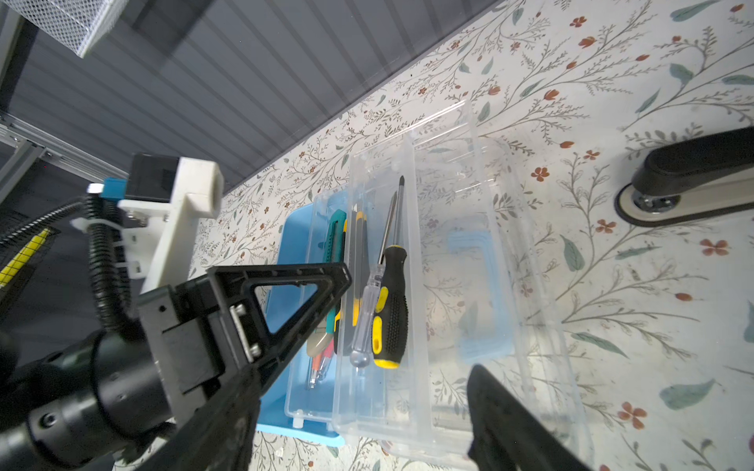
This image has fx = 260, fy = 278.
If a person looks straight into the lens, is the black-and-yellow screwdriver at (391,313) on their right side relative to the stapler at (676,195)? yes
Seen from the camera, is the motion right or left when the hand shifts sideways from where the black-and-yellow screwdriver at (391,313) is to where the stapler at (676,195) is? right
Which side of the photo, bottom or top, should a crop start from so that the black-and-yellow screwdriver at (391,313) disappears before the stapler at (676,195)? bottom
